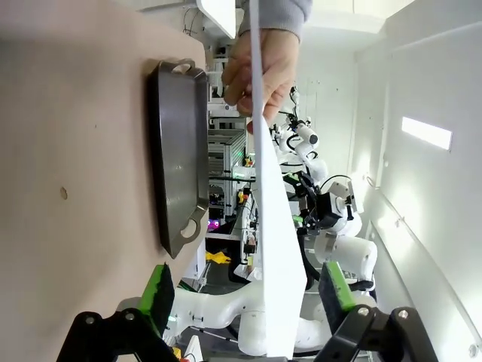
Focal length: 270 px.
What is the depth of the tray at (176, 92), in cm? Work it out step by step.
True size ≈ 40.9 cm
Edge pixels: (176, 63), (178, 253)
Size in pixels = √((178 - 176)² + (253 - 63)²) = 190 px
Distance = focal length × true size / size in pixels = 270 × 40.9 / 190 = 58.1 cm
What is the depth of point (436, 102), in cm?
215.9
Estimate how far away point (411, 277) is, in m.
2.481
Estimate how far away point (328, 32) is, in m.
3.871
